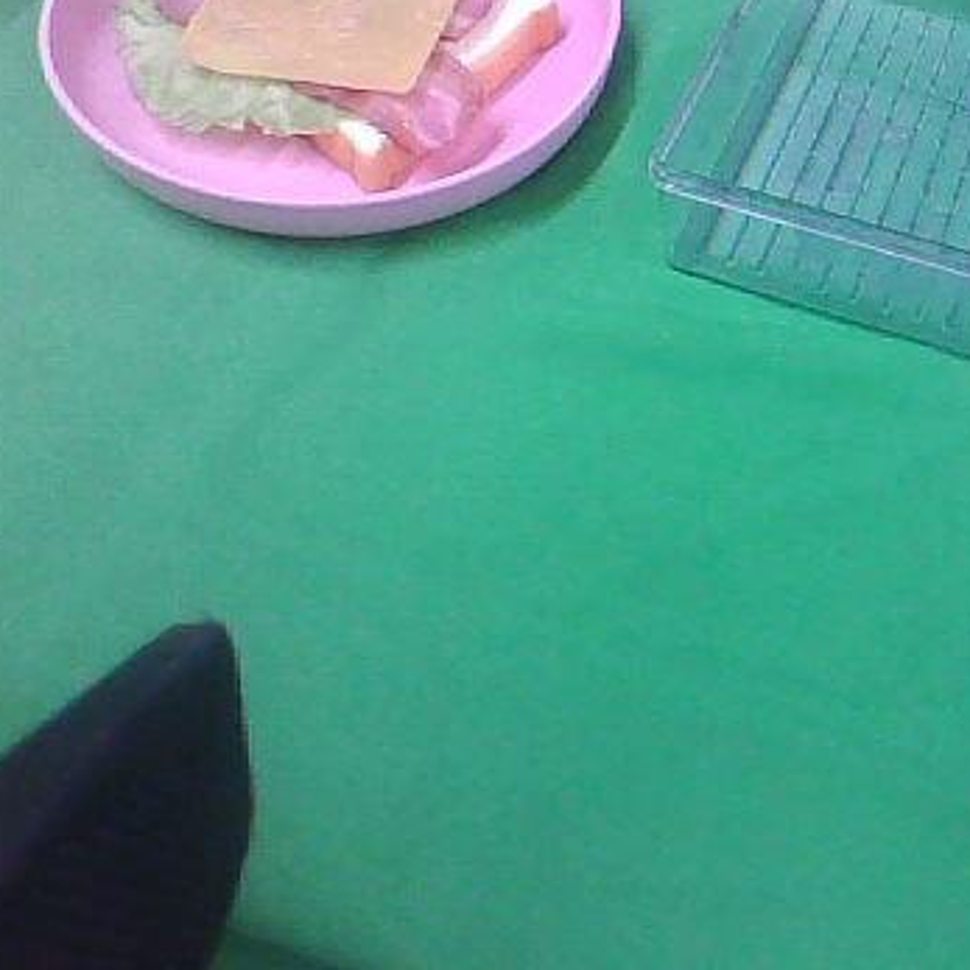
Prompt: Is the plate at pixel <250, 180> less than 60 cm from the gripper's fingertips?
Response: yes

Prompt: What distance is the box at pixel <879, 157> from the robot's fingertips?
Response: 41.0 cm

